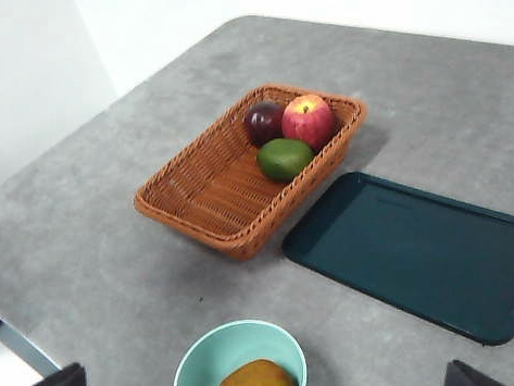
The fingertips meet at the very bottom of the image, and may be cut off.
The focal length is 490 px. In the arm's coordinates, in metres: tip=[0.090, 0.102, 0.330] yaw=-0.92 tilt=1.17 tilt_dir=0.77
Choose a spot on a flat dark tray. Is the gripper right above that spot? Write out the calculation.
Flat dark tray: at (423, 252)
Going straight down, the gripper lands: below the image
Gap right in the image ≈ 0.100 m
Gap up in the image ≈ 0.320 m
Image right, in the arm's axes = (cos(yaw), sin(yaw)) = (cos(-0.92), sin(-0.92)) = (0.606, -0.796)
Image up, in the arm's axes = (-sin(yaw), cos(yaw)) = (0.796, 0.606)
Move = gap right × image right + gap up × image up = 0.100 × (0.606, -0.796) + 0.320 × (0.796, 0.606) = (0.315, 0.114) m
Goal = tip + move = (0.090, 0.102) + (0.315, 0.114) = (0.405, 0.216) m
Length of the move = √(0.315² + 0.114²) = 0.335 m
Lined up (within 0.02 m)? 0.335 ≥ 0.02, so no
